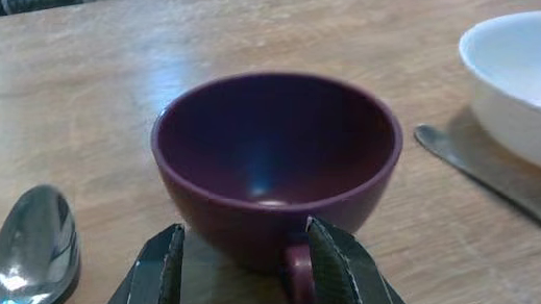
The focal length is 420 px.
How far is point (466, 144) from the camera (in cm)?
25.4
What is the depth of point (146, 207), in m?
0.232
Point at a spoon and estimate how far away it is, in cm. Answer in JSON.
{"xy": [29, 271], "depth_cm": 18.6}
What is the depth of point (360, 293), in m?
0.078
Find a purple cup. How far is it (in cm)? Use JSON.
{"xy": [276, 167], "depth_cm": 21.2}
